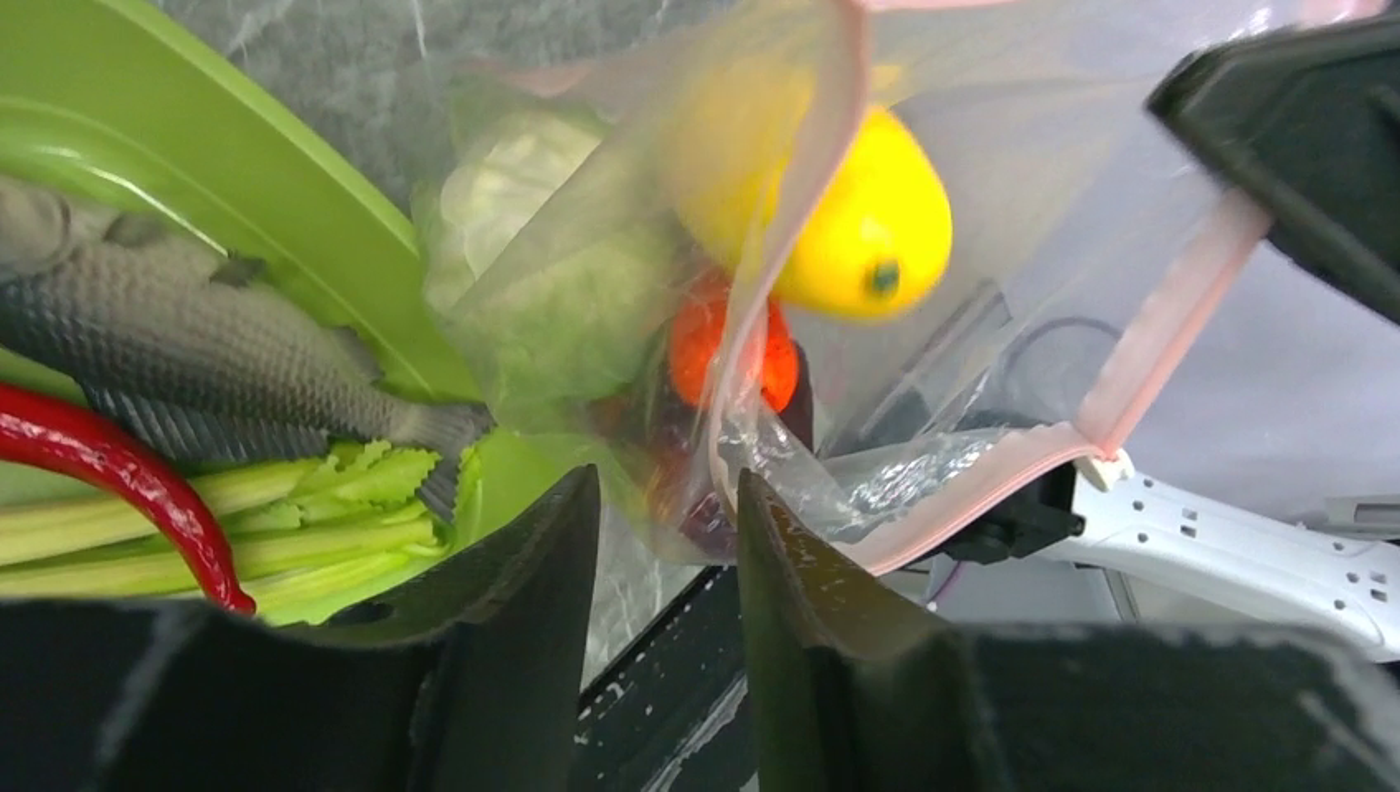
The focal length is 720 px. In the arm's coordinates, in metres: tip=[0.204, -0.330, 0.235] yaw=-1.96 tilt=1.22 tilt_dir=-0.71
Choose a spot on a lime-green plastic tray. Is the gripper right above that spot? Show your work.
Lime-green plastic tray: at (137, 124)
Where the gripper would land: (382, 514)
Gap right in the picture ≈ -0.100 m
Gap up in the picture ≈ 0.131 m
Picture right, in the arm's axes = (cos(yaw), sin(yaw)) = (cos(-1.96), sin(-1.96)) = (-0.379, -0.925)
Picture up, in the arm's axes = (-sin(yaw), cos(yaw)) = (0.925, -0.379)
Move = gap right × picture right + gap up × picture up = -0.100 × (-0.379, -0.925) + 0.131 × (0.925, -0.379) = (0.159, 0.043) m
Goal = tip + move = (0.204, -0.330) + (0.159, 0.043) = (0.363, -0.287) m
Length of the move = √(0.159² + 0.043²) = 0.165 m
Lined up (within 0.02 m)? 0.165 ≥ 0.02, so no
